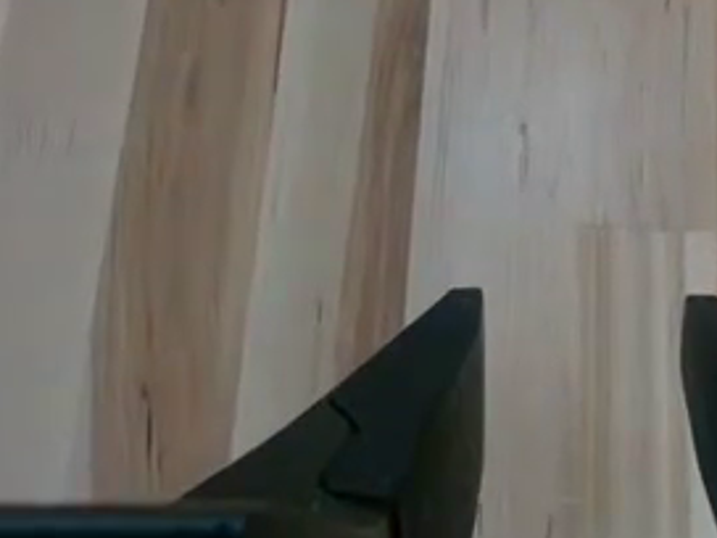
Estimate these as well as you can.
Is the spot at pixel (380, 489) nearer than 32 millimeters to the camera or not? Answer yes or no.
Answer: no
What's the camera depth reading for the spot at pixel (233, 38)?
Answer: approximately 267 millimeters
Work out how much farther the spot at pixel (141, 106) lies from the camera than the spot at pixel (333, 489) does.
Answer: approximately 205 millimeters
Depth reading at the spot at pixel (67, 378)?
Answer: approximately 257 millimeters
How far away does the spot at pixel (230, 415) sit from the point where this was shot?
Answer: approximately 247 millimeters
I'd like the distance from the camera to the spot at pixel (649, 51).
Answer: approximately 244 millimeters
